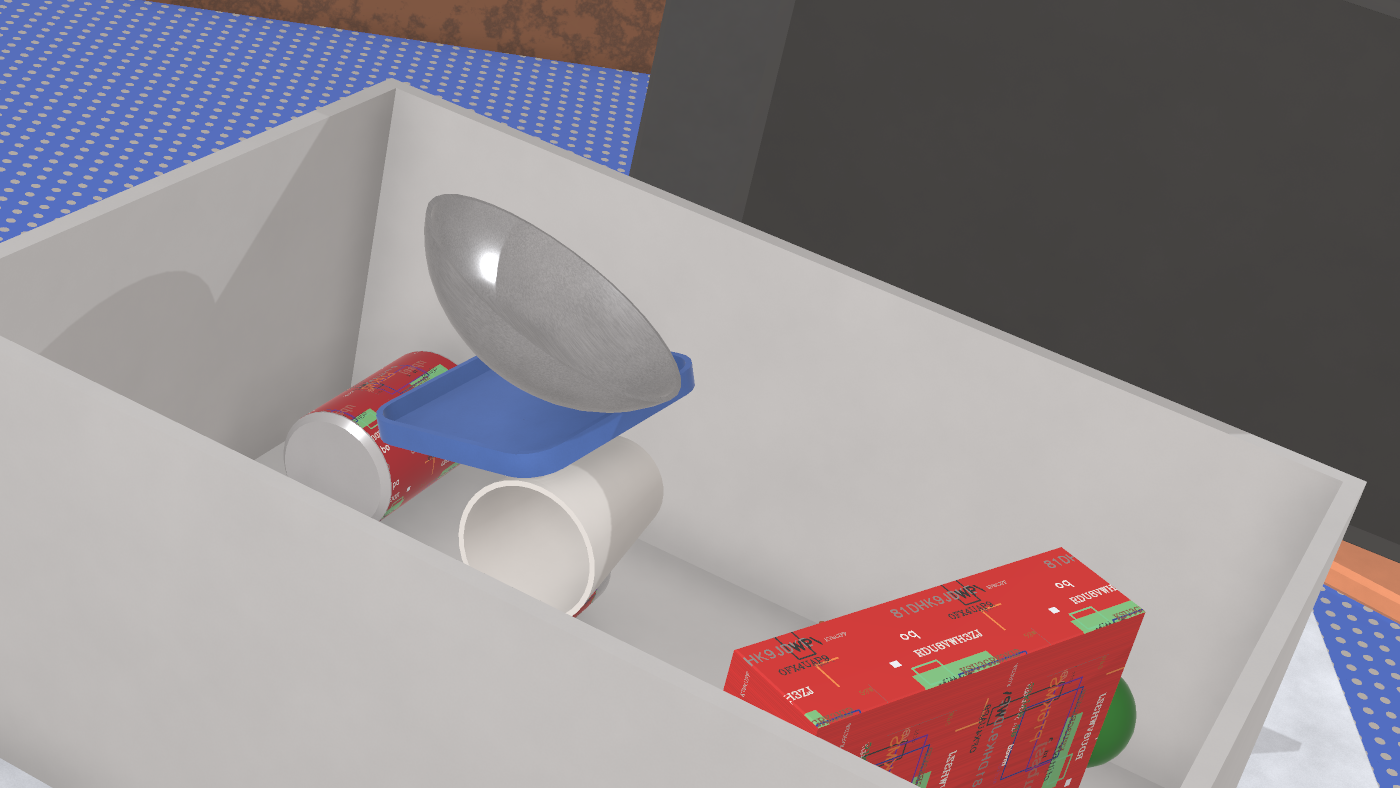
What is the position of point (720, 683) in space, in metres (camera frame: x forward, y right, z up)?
(1.214, 0.011, -0.161)

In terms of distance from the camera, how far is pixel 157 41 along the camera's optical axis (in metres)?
3.980

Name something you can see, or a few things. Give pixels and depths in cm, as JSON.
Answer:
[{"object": "bowl", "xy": [543, 311], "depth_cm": 118.9}, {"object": "monitor", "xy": [1120, 194], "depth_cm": 125.9}]

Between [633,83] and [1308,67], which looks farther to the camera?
[633,83]

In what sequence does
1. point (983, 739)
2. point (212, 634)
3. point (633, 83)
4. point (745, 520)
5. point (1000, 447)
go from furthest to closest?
point (633, 83), point (745, 520), point (1000, 447), point (983, 739), point (212, 634)

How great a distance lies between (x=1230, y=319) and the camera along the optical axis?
1.259m

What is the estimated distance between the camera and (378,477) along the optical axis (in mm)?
1229

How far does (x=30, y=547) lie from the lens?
0.983 meters

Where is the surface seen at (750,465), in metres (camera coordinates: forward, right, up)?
(1.265, 0.029, -0.041)

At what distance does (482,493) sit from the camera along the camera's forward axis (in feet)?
3.658

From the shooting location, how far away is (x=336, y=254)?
129.8 cm

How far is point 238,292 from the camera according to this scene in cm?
121.6

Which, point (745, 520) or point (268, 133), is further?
point (745, 520)

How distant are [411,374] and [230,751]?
0.360 m

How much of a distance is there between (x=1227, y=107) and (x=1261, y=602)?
0.277m

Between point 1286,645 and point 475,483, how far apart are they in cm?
53.3

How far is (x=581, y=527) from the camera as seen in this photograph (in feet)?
3.592

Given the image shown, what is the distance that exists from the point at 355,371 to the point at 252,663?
0.452m
